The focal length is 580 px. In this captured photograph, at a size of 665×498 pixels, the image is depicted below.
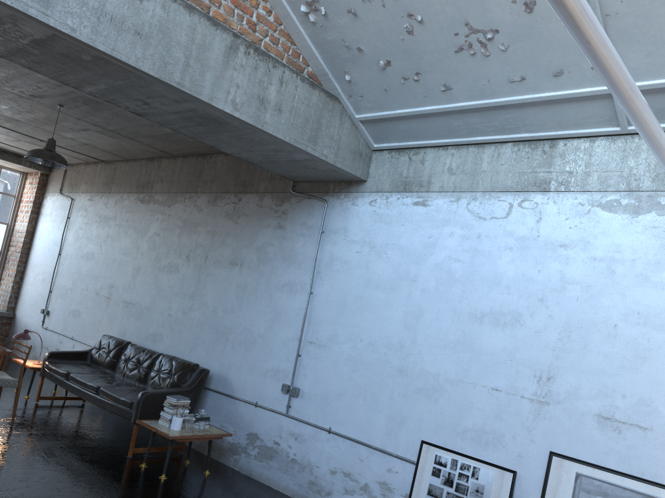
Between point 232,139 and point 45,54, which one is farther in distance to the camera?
point 232,139

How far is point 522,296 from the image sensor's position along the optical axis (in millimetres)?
4864

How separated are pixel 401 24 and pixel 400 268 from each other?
2.27 meters

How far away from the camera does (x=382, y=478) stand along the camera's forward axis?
17.6 feet

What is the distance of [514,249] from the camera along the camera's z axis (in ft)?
16.4

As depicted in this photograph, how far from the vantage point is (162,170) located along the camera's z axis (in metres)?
8.99

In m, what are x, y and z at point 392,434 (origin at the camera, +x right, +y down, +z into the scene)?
(0.56, 1.74, 5.39)

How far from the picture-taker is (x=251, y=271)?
7.14m

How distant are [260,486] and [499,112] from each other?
14.8 ft

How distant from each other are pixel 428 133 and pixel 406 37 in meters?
1.11

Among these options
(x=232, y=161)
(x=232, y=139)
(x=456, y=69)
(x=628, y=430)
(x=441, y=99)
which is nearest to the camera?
(x=628, y=430)

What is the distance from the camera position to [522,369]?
4.74 meters

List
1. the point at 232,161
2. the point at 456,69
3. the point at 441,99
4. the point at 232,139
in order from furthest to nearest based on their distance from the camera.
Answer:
the point at 232,161 → the point at 232,139 → the point at 441,99 → the point at 456,69

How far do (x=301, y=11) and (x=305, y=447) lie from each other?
14.1 ft

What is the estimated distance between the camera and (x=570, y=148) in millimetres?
4861

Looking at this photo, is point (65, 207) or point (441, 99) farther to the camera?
point (65, 207)

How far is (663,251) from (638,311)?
475mm

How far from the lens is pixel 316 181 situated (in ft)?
21.9

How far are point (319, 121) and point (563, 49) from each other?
7.53 ft

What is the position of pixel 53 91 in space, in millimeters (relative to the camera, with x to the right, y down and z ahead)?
(-3245, -1840, 6700)

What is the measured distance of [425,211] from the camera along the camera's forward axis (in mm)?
5669

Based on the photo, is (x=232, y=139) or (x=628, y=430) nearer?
(x=628, y=430)

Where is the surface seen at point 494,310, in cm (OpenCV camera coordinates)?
(141, 53, 500)
